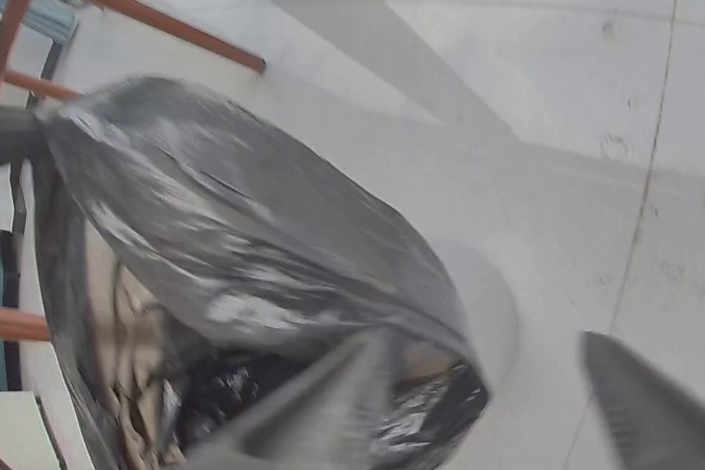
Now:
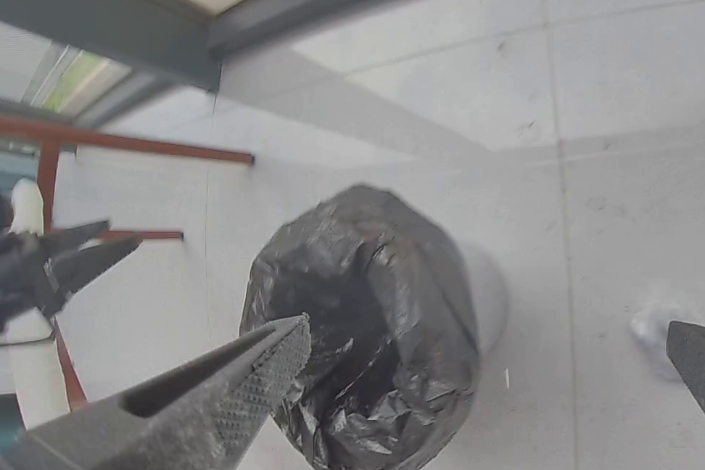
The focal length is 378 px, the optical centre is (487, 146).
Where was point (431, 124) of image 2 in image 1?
[487, 93]
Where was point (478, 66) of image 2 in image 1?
[571, 40]
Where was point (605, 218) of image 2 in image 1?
[674, 289]
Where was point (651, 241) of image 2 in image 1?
out of view
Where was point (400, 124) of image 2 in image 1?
[447, 80]
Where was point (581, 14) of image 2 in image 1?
out of view
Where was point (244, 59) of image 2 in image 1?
out of view
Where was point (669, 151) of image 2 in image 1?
out of view
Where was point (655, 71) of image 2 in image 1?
out of view
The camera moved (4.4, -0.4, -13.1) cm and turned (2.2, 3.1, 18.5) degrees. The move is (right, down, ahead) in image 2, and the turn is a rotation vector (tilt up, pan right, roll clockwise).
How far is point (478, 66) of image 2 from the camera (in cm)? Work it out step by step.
Same point in image 1: (571, 40)
Lens distortion: small
Corrected for the turn = (571, 40) rotated by (-2.2, -3.1, -18.5) degrees = (515, 39)
Shift in x = 515 - 478 = 37 px
Pixels from centre = 515 - 487 = 28 px
Depth = (focal length × move right - pixels from centre × move ahead) / shift = (378 × 4.4 - 28 × (-13.1)) / 37 = (1663.2 - (-366.8)) / 37 = 2030 / 37 = 54.9 cm
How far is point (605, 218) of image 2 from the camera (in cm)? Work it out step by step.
Same point in image 1: (674, 289)
Lens distortion: too large to triangulate
Estimated depth ≈ 44.9 cm
